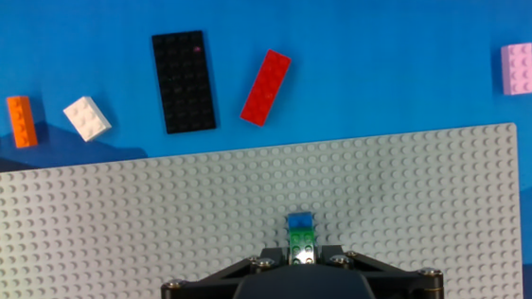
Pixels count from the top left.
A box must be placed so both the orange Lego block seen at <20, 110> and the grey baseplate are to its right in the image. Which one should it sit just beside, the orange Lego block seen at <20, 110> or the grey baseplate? the orange Lego block
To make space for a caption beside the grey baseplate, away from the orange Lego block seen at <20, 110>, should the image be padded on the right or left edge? right
